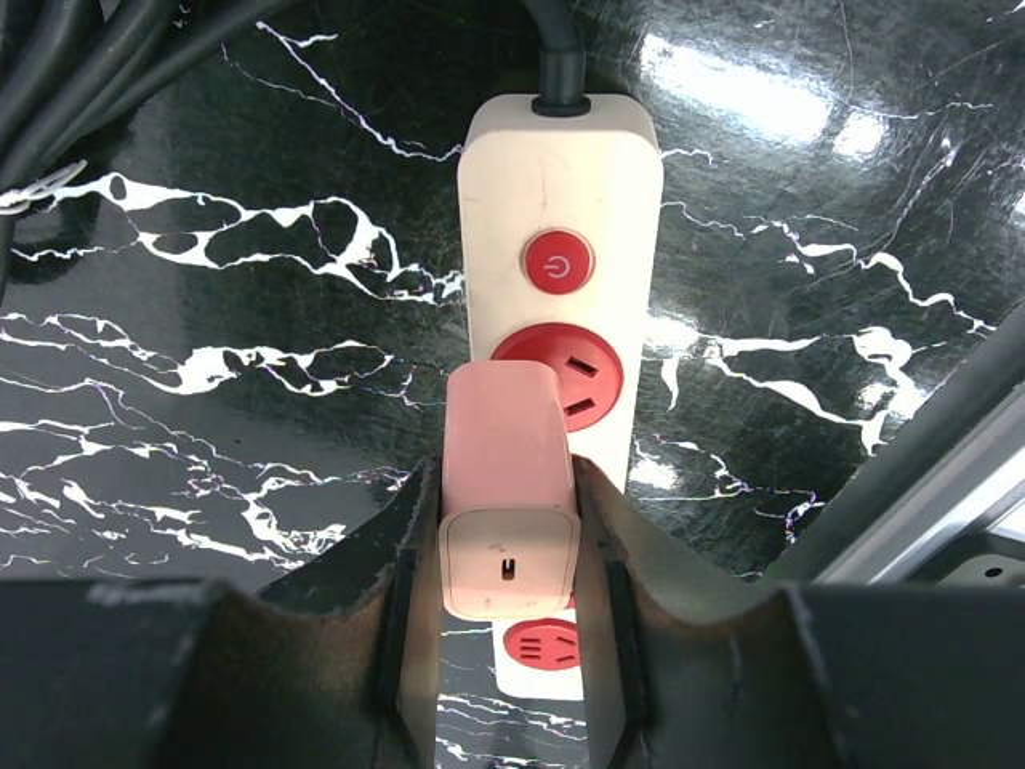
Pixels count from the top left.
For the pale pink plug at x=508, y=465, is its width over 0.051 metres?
No.
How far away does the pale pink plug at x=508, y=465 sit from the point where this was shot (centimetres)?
13 centimetres.
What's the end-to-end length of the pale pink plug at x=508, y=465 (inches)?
2 inches.
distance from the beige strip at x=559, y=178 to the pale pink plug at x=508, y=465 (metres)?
0.06 metres.
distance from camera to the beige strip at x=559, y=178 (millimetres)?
137 millimetres.
